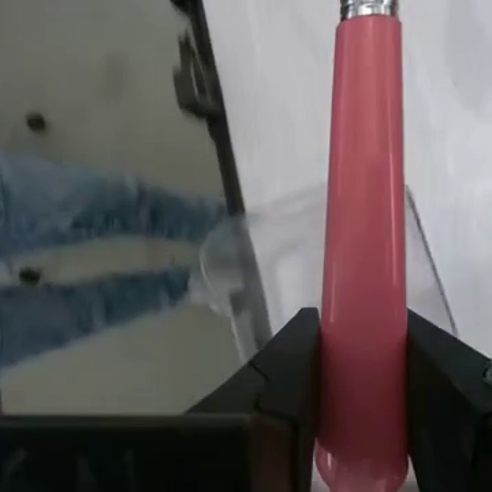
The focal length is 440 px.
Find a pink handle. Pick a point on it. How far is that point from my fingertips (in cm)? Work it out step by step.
Where the fingertips would meet: pixel (351, 323), depth ≈ 10.9 cm
Pink handle: pixel (364, 443), depth ≈ 8.2 cm
Forward = object depth - fingertip depth = 8.2 - 10.9 = -2.7 cm
Right of the fingertips ≈ 0.0 cm
Down from the fingertips ≈ 1.8 cm
Distance = sqrt(forward^2 + right^2 + down^2) = sqrt((-2.7)^2 + 0.0^2 + 1.8^2) = 3.2 cm
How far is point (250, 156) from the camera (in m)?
0.466
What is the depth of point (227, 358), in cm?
140.8
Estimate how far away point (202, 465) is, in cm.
3.5
